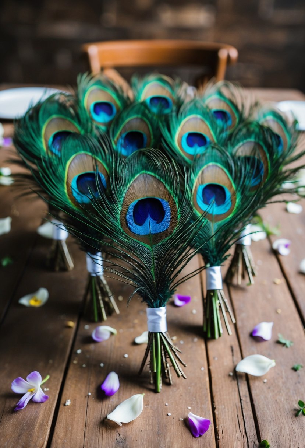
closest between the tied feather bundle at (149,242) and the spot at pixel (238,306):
the tied feather bundle at (149,242)
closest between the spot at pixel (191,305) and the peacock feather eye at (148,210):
the peacock feather eye at (148,210)
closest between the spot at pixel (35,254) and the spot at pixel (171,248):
the spot at pixel (171,248)
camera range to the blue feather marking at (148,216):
0.623 metres
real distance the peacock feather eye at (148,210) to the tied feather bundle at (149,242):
0.032 metres
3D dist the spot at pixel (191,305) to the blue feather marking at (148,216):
0.183 metres
